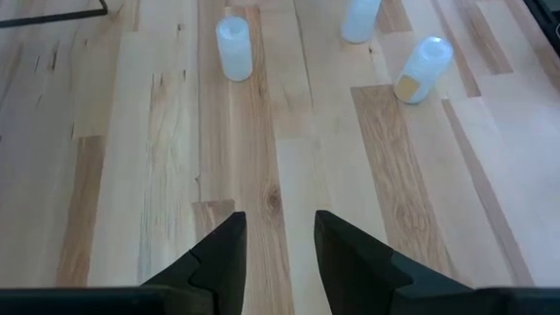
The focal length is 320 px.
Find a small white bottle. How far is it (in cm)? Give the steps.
Location: (427, 65)
Edge pixels: (408, 61), (437, 78)
Span in the image = sqrt((437 - 408)**2 + (78 - 61)**2) = 34 px
Physical span ~ 3.0 cm
Depth = focal length * physical span / span in the image = 320 * 3.0 / 34 = 28.2 cm
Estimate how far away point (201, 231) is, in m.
0.285
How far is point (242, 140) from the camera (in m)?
0.322
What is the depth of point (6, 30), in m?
0.409
